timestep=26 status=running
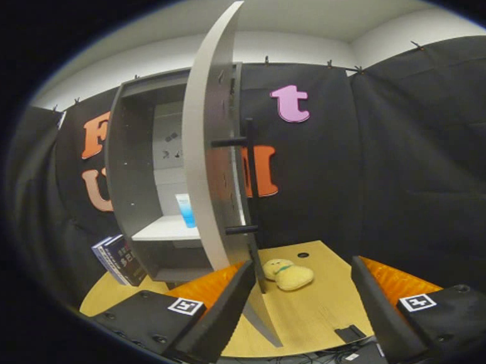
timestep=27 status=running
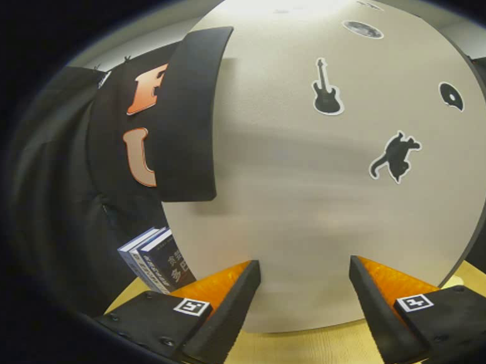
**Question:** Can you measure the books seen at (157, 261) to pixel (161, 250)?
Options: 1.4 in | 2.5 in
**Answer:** 1.4 in

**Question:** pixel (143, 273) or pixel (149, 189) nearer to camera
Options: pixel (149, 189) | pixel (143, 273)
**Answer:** pixel (143, 273)

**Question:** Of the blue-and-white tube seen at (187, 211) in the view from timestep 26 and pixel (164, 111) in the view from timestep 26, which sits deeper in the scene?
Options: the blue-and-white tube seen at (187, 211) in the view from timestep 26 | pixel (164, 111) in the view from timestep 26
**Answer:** pixel (164, 111) in the view from timestep 26

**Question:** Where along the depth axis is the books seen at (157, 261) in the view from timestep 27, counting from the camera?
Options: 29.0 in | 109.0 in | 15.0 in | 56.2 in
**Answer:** 15.0 in

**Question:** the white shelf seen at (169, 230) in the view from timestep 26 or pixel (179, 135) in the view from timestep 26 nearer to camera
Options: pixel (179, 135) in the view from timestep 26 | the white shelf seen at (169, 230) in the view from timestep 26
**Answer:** the white shelf seen at (169, 230) in the view from timestep 26

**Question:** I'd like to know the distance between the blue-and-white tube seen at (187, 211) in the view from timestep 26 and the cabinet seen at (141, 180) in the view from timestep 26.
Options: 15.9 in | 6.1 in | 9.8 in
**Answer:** 9.8 in

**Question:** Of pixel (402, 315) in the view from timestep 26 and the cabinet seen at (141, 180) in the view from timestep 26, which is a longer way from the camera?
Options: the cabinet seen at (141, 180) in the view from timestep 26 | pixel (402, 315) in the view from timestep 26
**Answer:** the cabinet seen at (141, 180) in the view from timestep 26

